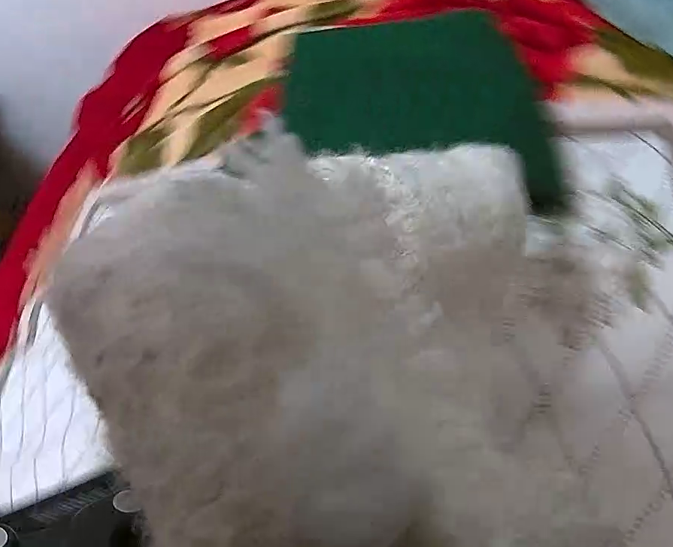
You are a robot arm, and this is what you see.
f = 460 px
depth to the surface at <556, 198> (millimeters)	255
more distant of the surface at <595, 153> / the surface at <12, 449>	surface at <12, 449>
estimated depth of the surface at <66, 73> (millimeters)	1268
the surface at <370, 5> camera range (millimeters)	496
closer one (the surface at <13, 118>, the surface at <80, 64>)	surface at <80, 64>
